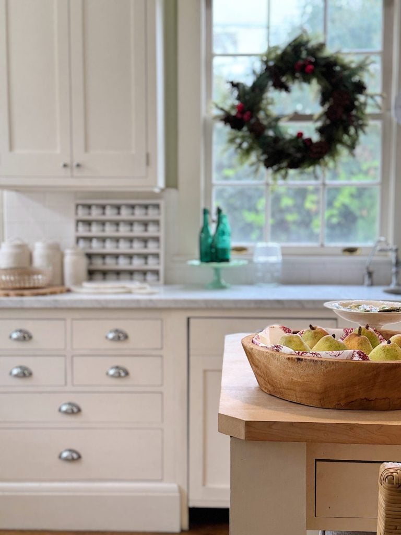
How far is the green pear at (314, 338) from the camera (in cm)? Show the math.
Endpoints: (306, 344), (323, 328)
Actual span ≈ 5.1 cm
Span in the image = sqrt((323 - 306)^2 + (344 - 328)^2) = 23 px
Focal length ≈ 590 px
Distance = focal length * actual span / span in the image = 590 * 5.1 / 23 = 130.8 cm
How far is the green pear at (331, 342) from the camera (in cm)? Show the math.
Endpoints: (312, 348), (347, 348)
Actual span ≈ 7.2 cm
Span in the image = 347 - 312 = 35 px
Distance = focal length * actual span / span in the image = 590 * 7.2 / 35 = 121.4 cm
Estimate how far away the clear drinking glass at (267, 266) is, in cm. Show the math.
Endpoints: (267, 242), (267, 285)
Actual span ≈ 23.8 cm
Span in the image = 285 - 242 = 43 px
Distance = focal length * actual span / span in the image = 590 * 23.8 / 43 = 326.6 cm
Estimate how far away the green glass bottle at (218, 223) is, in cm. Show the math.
Endpoints: (217, 207), (215, 262)
Actual span ≈ 28.2 cm
Span in the image = sqrt((217 - 215)^2 + (262 - 207)^2) = 55 px
Distance = focal length * actual span / span in the image = 590 * 28.2 / 55 = 302.5 cm
